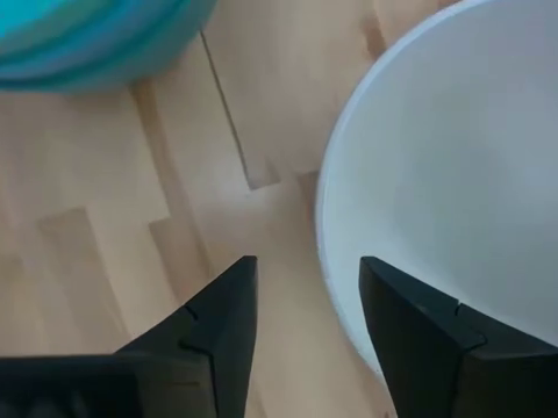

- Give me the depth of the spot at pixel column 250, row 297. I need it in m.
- 0.085 m.
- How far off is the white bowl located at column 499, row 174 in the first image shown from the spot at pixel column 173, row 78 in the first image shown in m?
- 0.169 m.
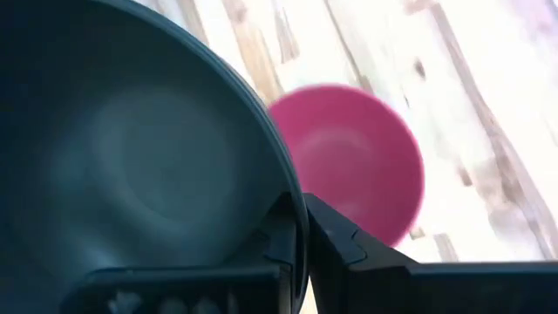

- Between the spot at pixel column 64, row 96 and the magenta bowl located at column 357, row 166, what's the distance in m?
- 0.236 m.
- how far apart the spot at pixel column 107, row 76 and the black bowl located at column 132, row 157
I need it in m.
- 0.039 m.
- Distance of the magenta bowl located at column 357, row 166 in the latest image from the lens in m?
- 0.280 m.
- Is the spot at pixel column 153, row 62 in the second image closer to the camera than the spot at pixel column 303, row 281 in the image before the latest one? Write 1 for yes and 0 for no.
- 1
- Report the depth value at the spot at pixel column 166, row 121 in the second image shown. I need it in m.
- 0.130 m.
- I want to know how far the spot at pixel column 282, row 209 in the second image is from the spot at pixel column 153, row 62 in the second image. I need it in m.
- 0.078 m.
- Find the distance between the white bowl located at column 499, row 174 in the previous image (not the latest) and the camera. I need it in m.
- 0.181 m.
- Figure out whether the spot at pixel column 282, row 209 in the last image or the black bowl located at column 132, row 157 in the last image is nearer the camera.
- The spot at pixel column 282, row 209 in the last image.
